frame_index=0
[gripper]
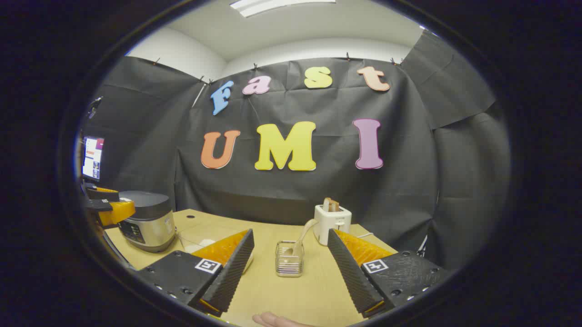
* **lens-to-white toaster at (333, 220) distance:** 0.51 m.
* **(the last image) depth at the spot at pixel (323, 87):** 0.81 m.
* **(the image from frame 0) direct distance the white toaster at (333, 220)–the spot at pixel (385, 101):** 0.84 m.
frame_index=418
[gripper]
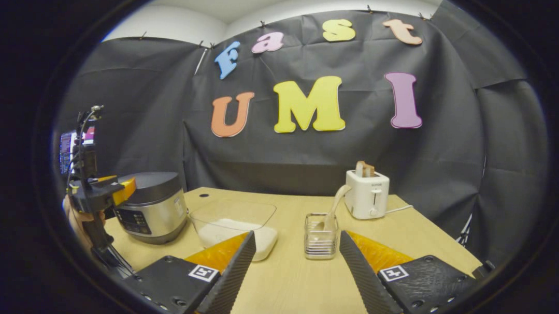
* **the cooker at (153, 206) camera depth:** 0.32 m.
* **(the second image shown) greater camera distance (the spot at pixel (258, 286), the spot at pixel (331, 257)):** The spot at pixel (331, 257).
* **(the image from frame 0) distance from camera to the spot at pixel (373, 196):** 0.70 m.
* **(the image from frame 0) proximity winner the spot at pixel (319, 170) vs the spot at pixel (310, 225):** The spot at pixel (310, 225).
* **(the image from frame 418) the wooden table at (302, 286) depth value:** 0.22 m.
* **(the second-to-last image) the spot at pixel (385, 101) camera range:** 0.66 m.
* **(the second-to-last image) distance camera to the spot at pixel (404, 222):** 0.60 m.
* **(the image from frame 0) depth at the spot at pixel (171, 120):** 0.91 m.
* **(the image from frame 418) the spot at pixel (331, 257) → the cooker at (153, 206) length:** 0.45 m.
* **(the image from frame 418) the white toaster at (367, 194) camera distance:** 0.48 m.
